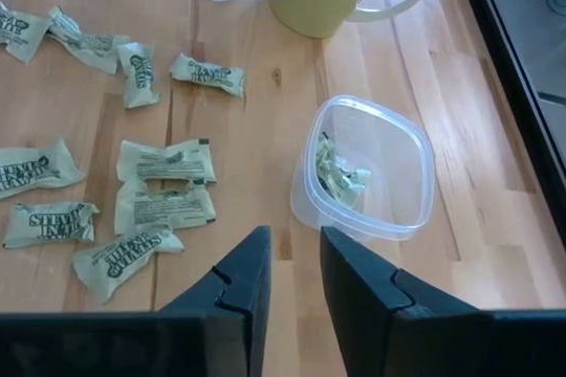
**Question:** How far forward along the tool axis does the cup at (312, 17) sit relative to the gripper's fingertips? Tell me briefly.
**Answer:** About 240 millimetres, forward only.

**Question:** Looking at the image, how far left or right of the fingertips is the packet at (7, 171)? Tell me briefly.
**Answer:** Around 157 millimetres left.

**Question:** Determine, in the wrist camera frame, whether the TCP must shift up or down to point straight at the cup at (312, 17). Tell me briefly.
**Answer:** Direction: up.

**Question:** How far is the packet at (7, 171) in front of your fingers, counting only the gripper's forward direction? Tell me briefly.
**Answer:** Roughly 84 millimetres ahead of the tips.

**Question:** to reach the cup at (312, 17) do the jaws go right? Yes or no?
**Answer:** Yes

